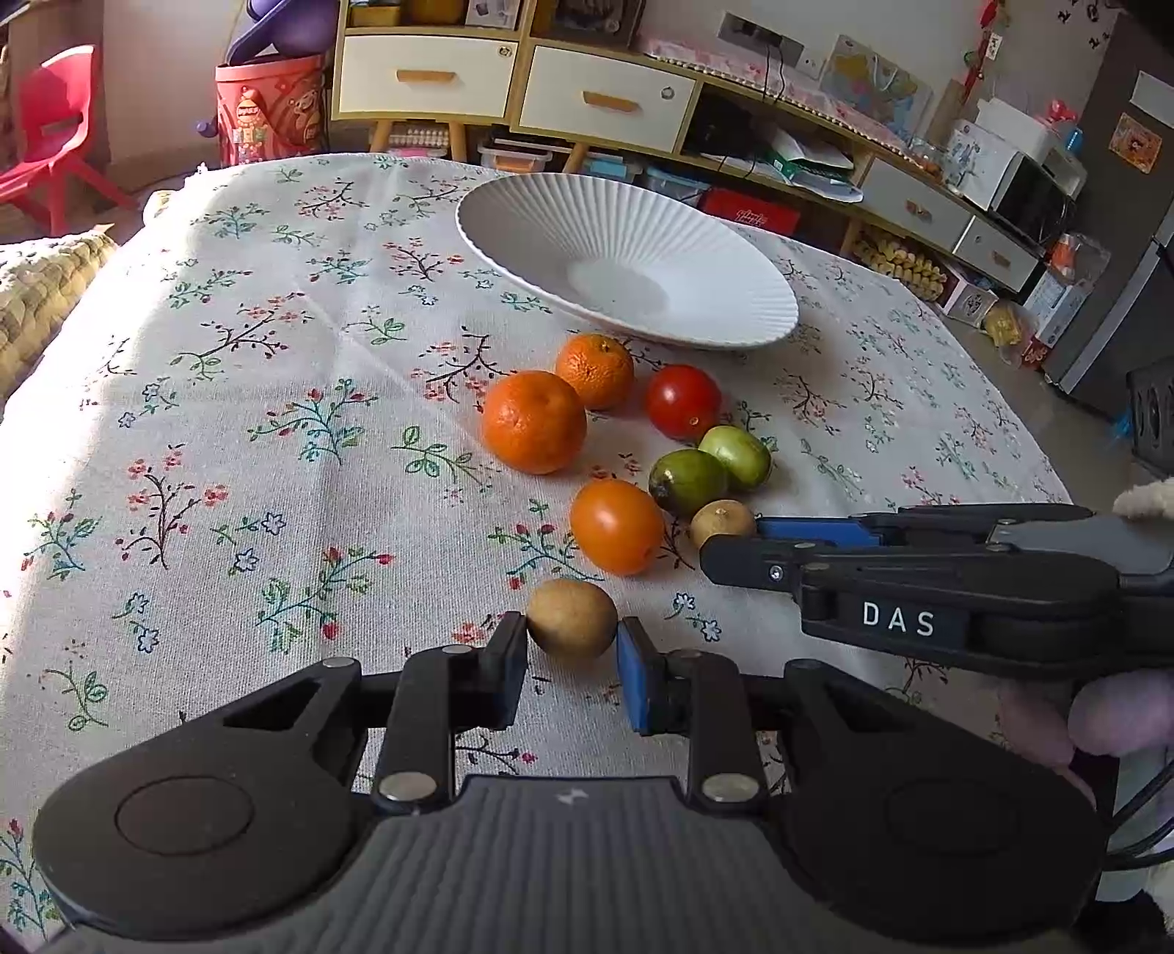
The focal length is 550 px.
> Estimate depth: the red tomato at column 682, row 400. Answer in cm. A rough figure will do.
24cm.
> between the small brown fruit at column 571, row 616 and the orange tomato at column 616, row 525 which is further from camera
The orange tomato.
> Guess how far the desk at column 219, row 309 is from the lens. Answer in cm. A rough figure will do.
24cm.
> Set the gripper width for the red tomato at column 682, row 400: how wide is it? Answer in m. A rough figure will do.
0.03m.
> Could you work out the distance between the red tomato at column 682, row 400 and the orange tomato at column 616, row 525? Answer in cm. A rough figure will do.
8cm.
